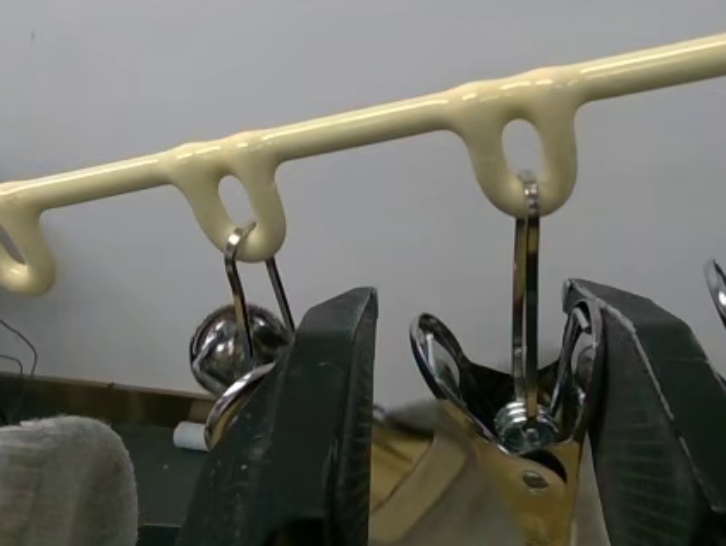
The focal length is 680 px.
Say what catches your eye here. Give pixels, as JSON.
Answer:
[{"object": "hanger clip", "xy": [525, 419]}]

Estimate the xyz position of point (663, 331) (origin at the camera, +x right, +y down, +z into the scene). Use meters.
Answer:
(0.036, 0.007, 0.078)

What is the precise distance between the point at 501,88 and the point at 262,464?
69mm

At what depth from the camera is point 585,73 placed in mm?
102

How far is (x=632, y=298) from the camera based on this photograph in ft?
0.296

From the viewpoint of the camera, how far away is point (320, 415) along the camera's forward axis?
0.227ft

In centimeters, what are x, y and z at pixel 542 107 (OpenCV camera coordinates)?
(2.9, -2.6, 10.3)

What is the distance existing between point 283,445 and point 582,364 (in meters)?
0.057

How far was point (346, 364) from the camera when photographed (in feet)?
0.250

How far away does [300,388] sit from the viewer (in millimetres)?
73

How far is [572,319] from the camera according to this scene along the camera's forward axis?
0.341ft

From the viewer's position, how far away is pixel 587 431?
99mm

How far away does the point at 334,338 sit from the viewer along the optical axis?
0.081 metres
